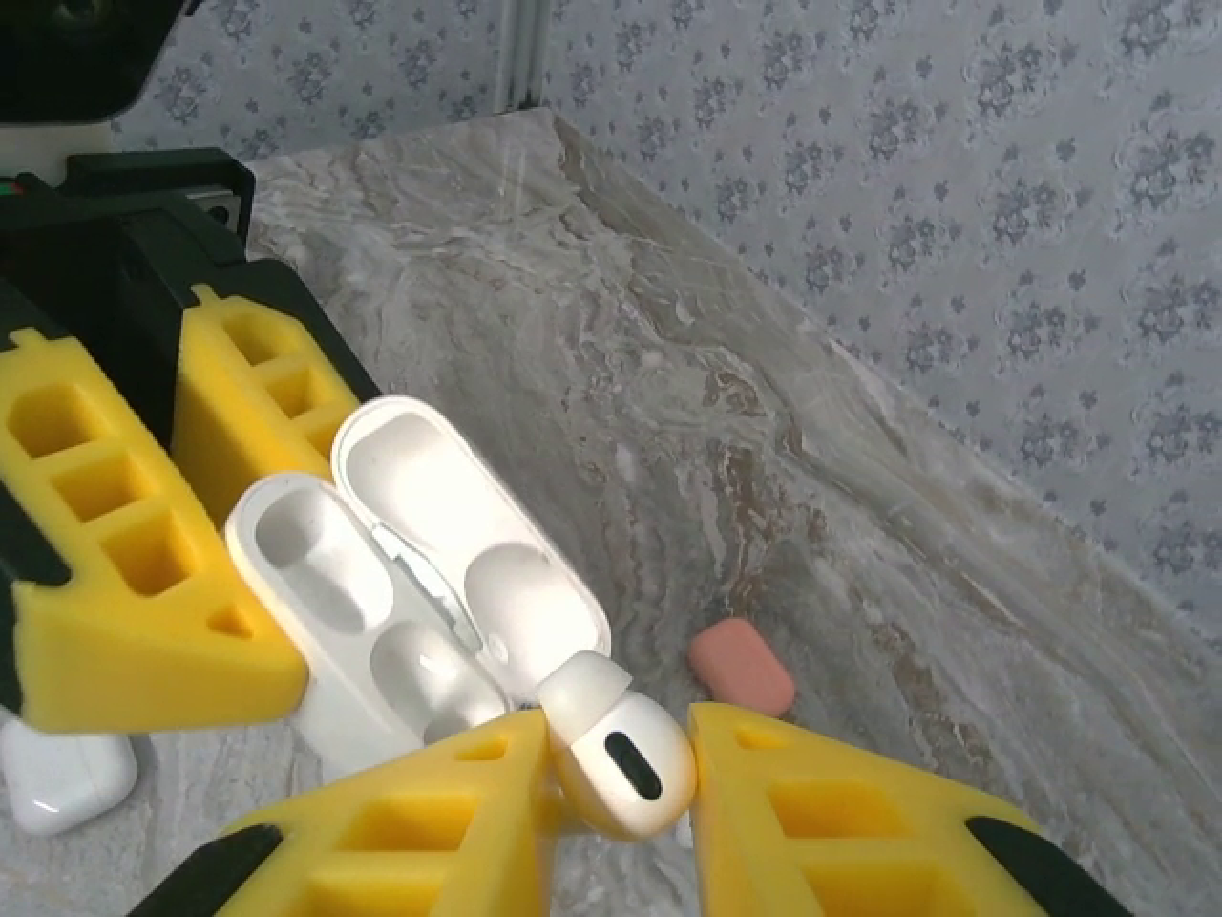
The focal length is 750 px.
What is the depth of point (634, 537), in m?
0.473
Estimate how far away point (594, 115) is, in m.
0.797
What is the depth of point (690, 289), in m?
0.653
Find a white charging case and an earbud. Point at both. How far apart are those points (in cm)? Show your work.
White charging case: at (426, 600), depth: about 11.1 cm
Earbud: at (625, 763), depth: about 8.3 cm
Offset in the image plane: about 3.2 cm
Depth offset = 11.1 - 8.3 = 2.8 cm
Total distance = sqrt(offset in the image plane^2 + depth offset^2) = sqrt(3.2^2 + 2.8^2) = 4.3 cm
